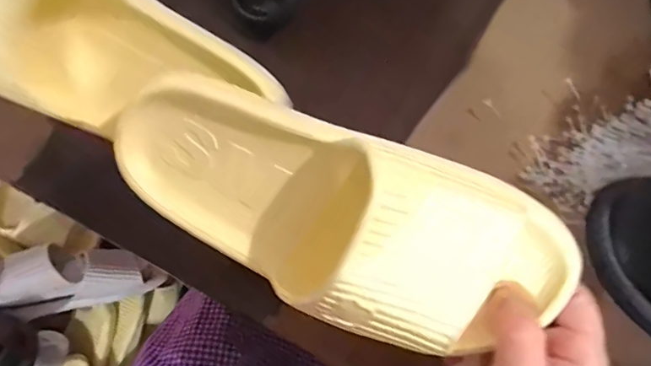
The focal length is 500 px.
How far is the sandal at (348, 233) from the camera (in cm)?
25.1
